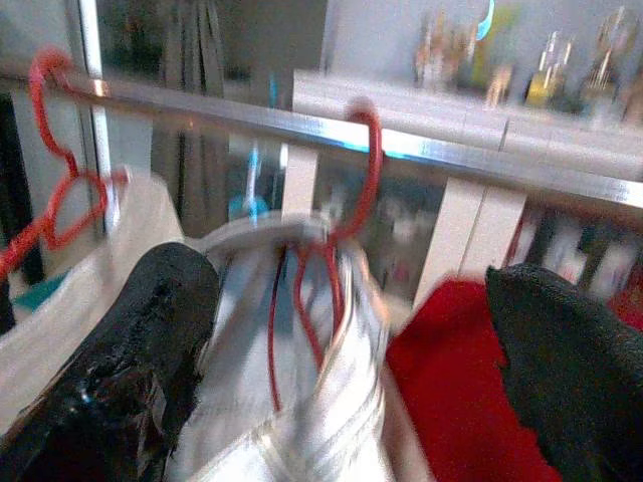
Query: What's the z-distance of the hook near (376, 151) from the camera?
[A] 0.084 meters
[B] 0.041 meters
[C] 0.173 meters
Result: [C] 0.173 meters
Query: The spot at (327, 422) further away than the spot at (268, 282)?
[A] Yes
[B] No
Result: [B] No
Query: Could you estimate how far the spot at (581, 323) is from the camera?
[A] 0.043 meters
[B] 0.068 meters
[C] 0.027 meters
Result: [B] 0.068 meters
Query: Can you tell me which is farther away, the spot at (230, 250) or the spot at (372, 379)?
[A] the spot at (230, 250)
[B] the spot at (372, 379)
Result: [A] the spot at (230, 250)
Query: what depth is the spot at (471, 214) at
[A] 0.739 meters
[B] 1.388 meters
Result: [A] 0.739 meters
Query: Checking: how far is the spot at (545, 295) from my camera right now?
[A] 0.077 meters
[B] 0.120 meters
Result: [A] 0.077 meters
Query: I need the actual distance from the spot at (327, 422) to the hook near (376, 151), not the on-screen one.
[A] 0.114 meters
[B] 0.060 meters
[C] 0.031 meters
[D] 0.016 meters
Result: [A] 0.114 meters
